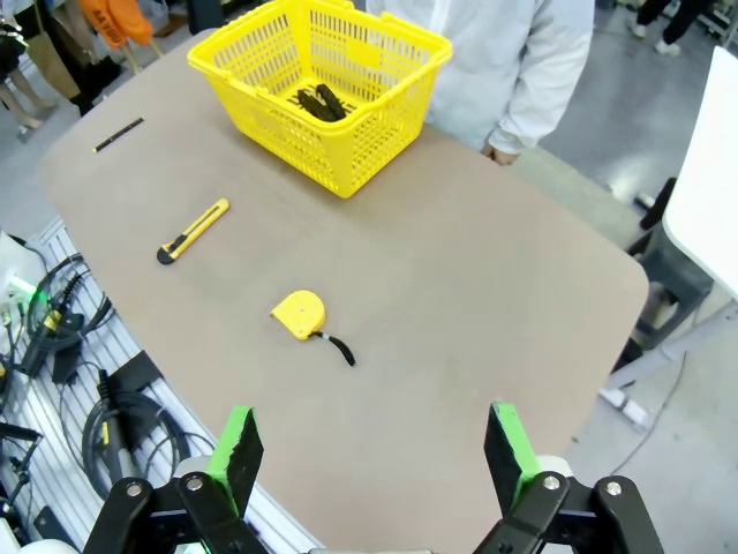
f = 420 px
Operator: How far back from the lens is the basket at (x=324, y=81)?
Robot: Around 74.6 centimetres.
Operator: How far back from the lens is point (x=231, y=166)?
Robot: Around 68.1 centimetres.
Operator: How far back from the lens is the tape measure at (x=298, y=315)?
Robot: Around 53.3 centimetres.
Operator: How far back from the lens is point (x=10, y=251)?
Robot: Around 67.3 centimetres.
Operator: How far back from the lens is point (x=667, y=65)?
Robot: Around 227.3 centimetres.
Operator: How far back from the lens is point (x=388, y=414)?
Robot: Around 49.5 centimetres.
